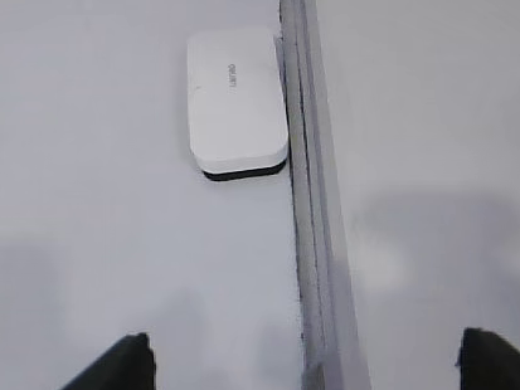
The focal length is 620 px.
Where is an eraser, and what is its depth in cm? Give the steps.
Pixel: (236, 97)
Opposite edges: (187, 107), (284, 99)
Apparent size = sqrt((284 - 187)**2 + (107 - 99)**2) = 97 px
Physical size ~ 6.2 cm
Distance = focal length * physical size / apparent size = 620 * 6.2 / 97 = 39.6 cm
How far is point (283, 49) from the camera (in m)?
0.484
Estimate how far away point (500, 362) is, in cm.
10.3
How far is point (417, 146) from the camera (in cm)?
42.6
